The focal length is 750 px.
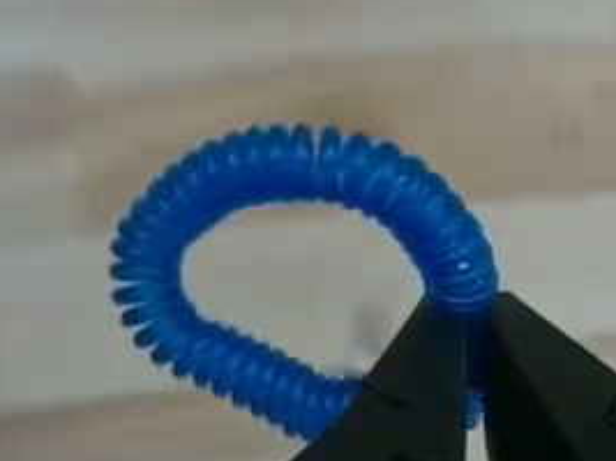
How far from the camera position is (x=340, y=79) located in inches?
7.37

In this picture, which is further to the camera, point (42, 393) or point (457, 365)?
point (42, 393)

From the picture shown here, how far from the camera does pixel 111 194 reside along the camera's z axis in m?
0.193

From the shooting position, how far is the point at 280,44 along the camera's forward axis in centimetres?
18.3

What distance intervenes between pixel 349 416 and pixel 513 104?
0.143 m

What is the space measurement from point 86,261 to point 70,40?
0.182 ft

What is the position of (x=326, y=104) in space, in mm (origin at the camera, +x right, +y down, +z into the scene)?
(5, -32, 189)

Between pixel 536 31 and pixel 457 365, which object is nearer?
pixel 457 365

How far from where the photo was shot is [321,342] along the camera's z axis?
212mm

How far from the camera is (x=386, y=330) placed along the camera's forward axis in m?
0.213

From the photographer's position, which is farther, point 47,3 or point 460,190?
point 460,190

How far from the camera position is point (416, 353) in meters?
0.083

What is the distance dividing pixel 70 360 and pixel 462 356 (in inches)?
5.91

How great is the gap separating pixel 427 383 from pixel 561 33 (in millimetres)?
141

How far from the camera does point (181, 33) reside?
0.181 meters

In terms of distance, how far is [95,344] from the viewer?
20.7 centimetres

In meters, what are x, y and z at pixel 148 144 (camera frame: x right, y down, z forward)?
(-0.038, -0.022, 0.189)
